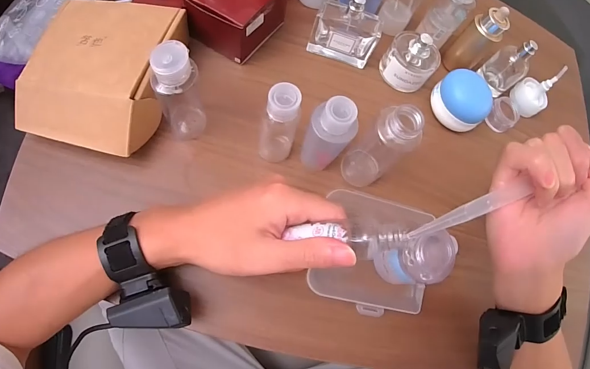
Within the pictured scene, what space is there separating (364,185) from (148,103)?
21.4 cm

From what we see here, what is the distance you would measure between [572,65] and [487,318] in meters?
0.515

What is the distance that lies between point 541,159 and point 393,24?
26.4 centimetres

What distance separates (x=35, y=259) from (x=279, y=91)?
0.245 metres

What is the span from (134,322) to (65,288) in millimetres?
64

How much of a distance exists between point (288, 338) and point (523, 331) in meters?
0.210

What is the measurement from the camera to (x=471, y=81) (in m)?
0.334

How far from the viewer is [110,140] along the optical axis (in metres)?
0.274

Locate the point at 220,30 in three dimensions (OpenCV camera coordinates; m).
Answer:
(-0.073, -0.148, 0.309)

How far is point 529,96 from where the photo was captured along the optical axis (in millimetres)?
377

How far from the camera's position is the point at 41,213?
27.9cm

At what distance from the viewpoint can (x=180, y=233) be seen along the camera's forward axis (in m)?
0.242

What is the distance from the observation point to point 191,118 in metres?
0.327

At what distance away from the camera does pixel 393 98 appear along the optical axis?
1.233 ft

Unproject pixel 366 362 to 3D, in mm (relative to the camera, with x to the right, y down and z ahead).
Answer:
(66, 168, 296)

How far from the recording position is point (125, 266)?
230 millimetres

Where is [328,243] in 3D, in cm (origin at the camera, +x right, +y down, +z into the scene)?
(2.1, 3.7, 21.8)

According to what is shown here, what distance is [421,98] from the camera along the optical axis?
1.222 feet
